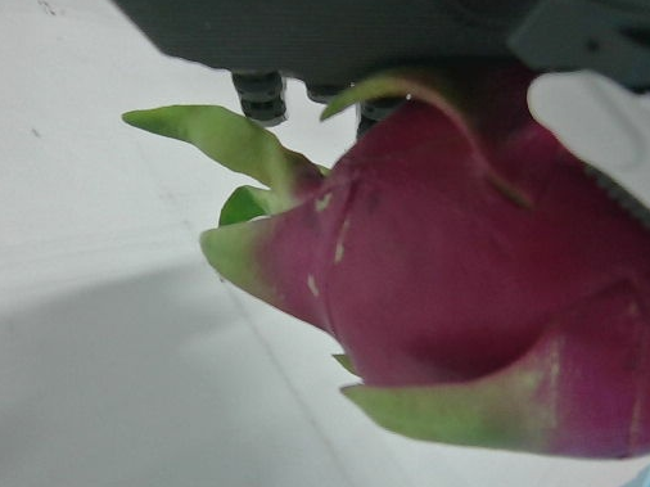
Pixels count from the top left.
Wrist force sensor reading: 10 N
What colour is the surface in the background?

White or pale grey

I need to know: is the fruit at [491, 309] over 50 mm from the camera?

Yep

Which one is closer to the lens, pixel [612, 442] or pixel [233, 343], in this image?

Pixel [612, 442]

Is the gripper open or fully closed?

Open, around the fruit

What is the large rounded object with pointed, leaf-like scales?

It is a dragon fruit.

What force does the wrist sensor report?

10 N

